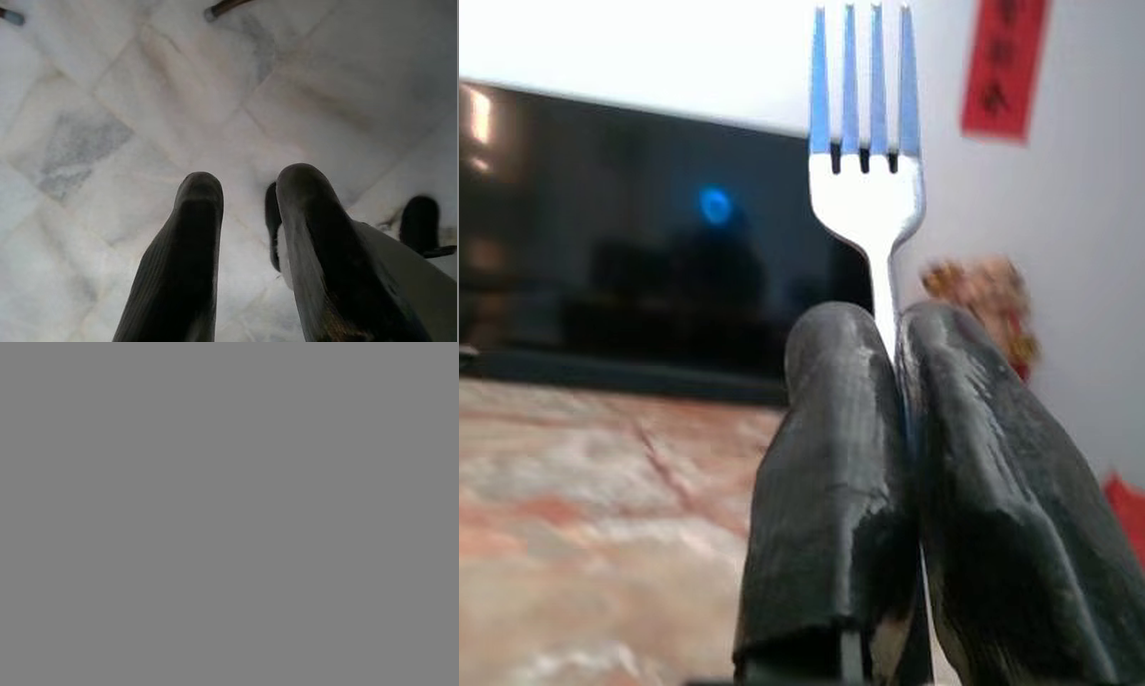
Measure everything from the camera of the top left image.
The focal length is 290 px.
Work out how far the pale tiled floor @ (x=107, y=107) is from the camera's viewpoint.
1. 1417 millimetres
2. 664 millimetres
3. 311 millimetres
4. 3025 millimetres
2

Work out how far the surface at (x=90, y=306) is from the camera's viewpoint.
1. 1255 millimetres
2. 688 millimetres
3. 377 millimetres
2

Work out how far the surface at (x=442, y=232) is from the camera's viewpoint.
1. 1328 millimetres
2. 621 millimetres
2

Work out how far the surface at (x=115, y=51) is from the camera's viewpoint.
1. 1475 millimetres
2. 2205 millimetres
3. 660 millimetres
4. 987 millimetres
3

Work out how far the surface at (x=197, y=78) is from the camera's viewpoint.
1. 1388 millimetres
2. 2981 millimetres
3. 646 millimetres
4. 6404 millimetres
3

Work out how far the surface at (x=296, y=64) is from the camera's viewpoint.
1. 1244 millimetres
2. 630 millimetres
2

